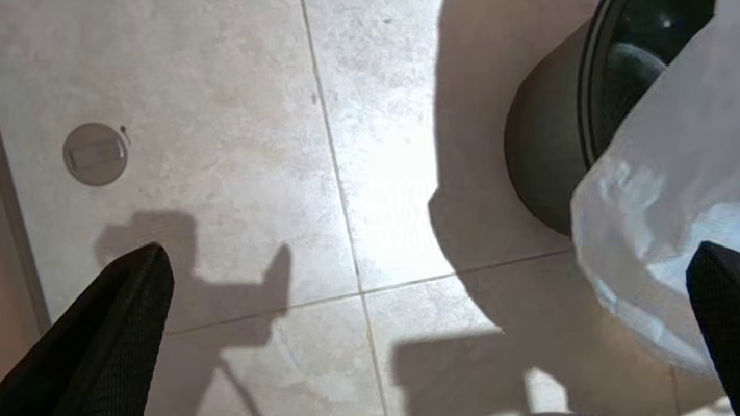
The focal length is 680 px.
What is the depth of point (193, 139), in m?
0.652
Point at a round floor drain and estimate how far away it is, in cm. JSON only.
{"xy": [95, 153], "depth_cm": 64.6}
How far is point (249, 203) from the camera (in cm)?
66.5
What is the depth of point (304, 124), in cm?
65.9
